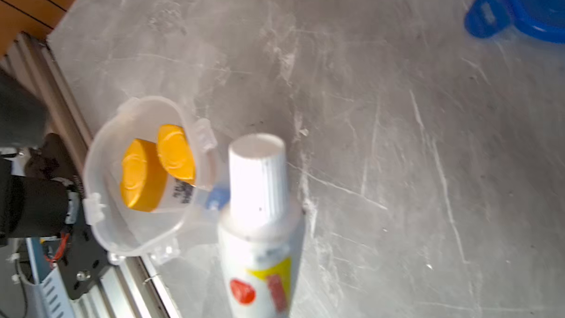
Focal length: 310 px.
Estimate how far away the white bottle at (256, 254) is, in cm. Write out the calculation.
Real span ≈ 1.6 cm
Opposite edges: (220, 250), (299, 260)
Span in the image = √((299 − 220)² + (260 − 250)²) = 80 px
Distance from the camera = focal length × real span / span in the image = 310 × 1.6 / 80 = 6.2 cm
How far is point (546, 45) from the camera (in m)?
0.220
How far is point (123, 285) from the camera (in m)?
0.336
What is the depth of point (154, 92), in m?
0.366
